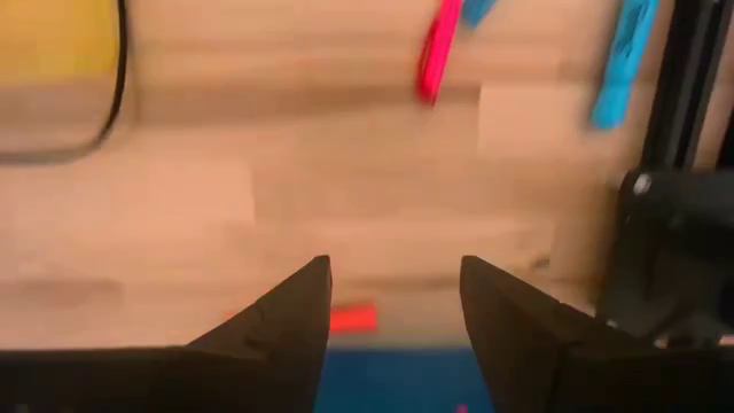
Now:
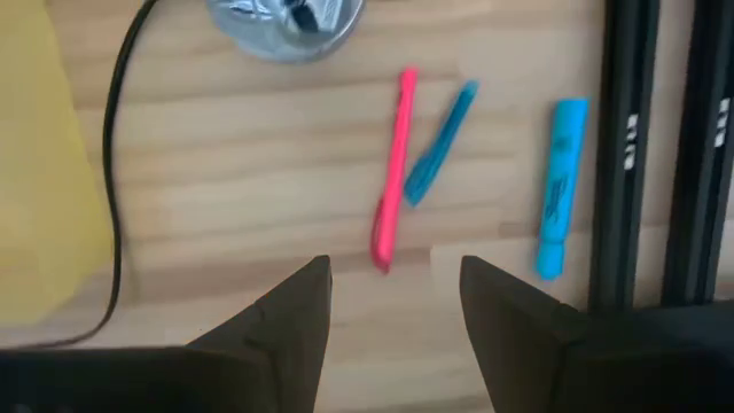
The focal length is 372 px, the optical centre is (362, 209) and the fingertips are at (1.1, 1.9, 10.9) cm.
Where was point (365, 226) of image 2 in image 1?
[413, 51]
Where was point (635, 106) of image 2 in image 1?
out of view
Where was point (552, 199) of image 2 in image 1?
[627, 30]
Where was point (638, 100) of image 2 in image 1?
out of view
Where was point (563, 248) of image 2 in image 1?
[630, 88]
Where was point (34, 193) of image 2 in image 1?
out of view
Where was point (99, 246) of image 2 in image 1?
[96, 45]
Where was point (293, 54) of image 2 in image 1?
out of view
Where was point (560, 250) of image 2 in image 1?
[625, 91]
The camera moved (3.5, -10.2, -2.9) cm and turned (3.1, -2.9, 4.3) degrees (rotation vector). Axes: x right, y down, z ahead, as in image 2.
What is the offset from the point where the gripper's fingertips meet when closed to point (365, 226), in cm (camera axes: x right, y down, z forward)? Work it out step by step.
Same point in image 1: (413, 51)
Lens distortion: small
Corrected for the turn = (413, 51) rotated by (-3.1, 2.9, -4.3) degrees = (420, 69)
Parallax in y = 69 - 226 = -157 px
Pixels from centre = 69 - 209 = -140 px
Depth = (focal length * move down - pixels from centre * move ahead) / parallax = (372 * (-10.2) - (-140) * (-2.9)) / (-157) = (-3794.4 - 406) / (-157) = -4200.4 / (-157) = 26.8 cm
Right of the camera = (x - centre x) * depth / focal length = (365 - 362) * 26.8 / 372 = 0.2 cm
Down from the camera = (y - centre y) * depth / focal length = (226 - 209) * 26.8 / 372 = 1.2 cm
From the fingertips = (right, down, depth) - fingertips = (0.2, 1.2, 26.8) - (1.1, 1.9, 10.9) = (-0.9, -0.7, 15.9) cm
Is that point where the fingertips would close? no
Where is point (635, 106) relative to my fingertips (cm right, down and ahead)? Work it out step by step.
Same point in image 1: out of view, so can't triangulate
Depth by eye: about 23.0 cm
Right of the camera: about 17.1 cm
Down from the camera: about -6.5 cm
From the fingertips = (right, down, depth) - fingertips = (17.1, -6.5, 23.0) - (1.1, 1.9, 10.9) = (16.0, -8.4, 12.1) cm
Is that point where the fingertips would close? no
